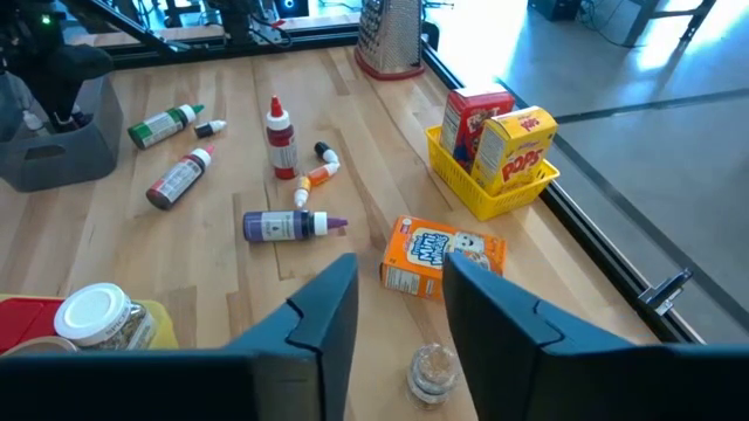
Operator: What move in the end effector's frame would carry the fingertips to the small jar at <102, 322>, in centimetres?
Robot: 20.3 cm left; 11.5 cm down; 12.6 cm forward
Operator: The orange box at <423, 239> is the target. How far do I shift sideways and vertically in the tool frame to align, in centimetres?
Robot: 4.4 cm right; 12.3 cm down
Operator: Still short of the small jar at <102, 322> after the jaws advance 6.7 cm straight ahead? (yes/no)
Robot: yes
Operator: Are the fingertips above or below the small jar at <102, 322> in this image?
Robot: above
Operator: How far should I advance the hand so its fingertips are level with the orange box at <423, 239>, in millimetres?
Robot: 280 mm
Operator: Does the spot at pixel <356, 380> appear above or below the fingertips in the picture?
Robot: below
